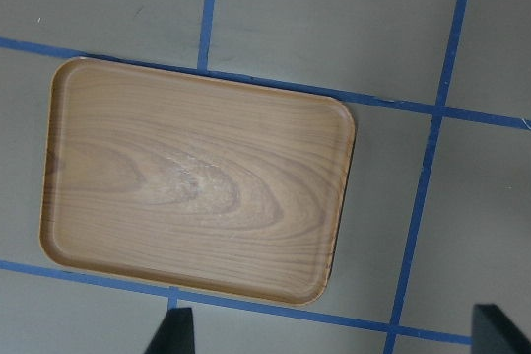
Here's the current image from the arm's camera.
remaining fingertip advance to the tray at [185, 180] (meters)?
0.318 m.

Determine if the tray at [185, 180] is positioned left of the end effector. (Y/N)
Y.

